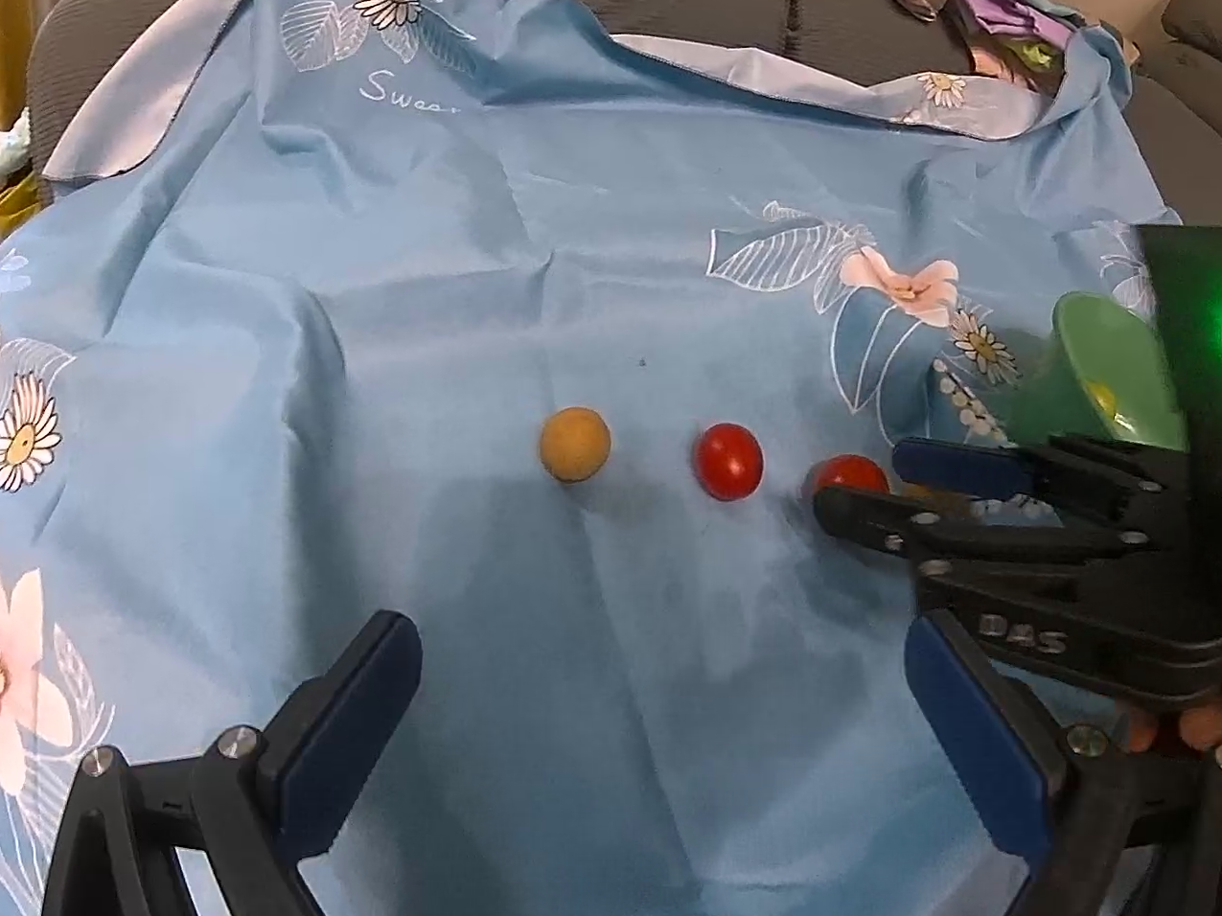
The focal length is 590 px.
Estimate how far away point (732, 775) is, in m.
0.16
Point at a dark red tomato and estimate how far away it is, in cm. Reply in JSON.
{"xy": [726, 457], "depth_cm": 21.7}
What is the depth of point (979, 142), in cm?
53.4
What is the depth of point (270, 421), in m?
0.16
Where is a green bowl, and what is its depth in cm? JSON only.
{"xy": [1103, 375], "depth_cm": 31.5}
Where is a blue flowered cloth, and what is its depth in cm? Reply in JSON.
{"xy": [241, 400], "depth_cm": 16.9}
